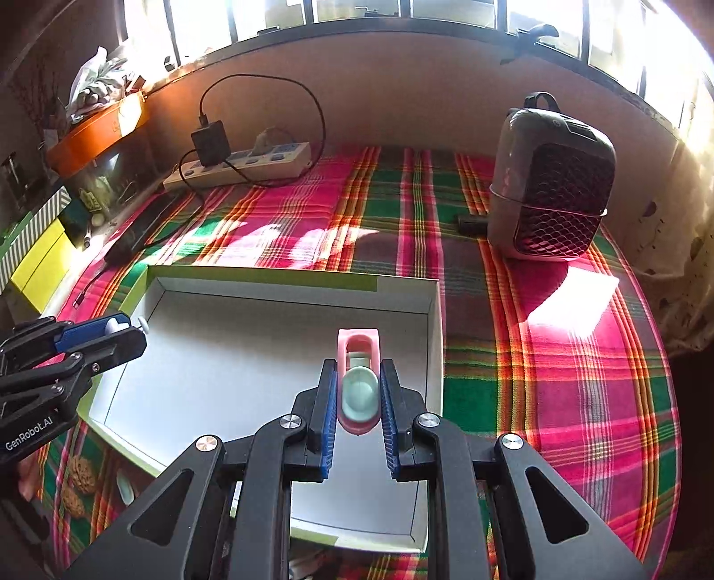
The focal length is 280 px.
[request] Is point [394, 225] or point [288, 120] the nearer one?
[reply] Point [394, 225]
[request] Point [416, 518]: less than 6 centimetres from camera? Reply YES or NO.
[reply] NO
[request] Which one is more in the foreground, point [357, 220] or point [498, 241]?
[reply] Point [498, 241]
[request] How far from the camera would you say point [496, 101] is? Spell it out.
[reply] Twenty-eight centimetres
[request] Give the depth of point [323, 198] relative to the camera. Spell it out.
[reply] Twenty-nine centimetres
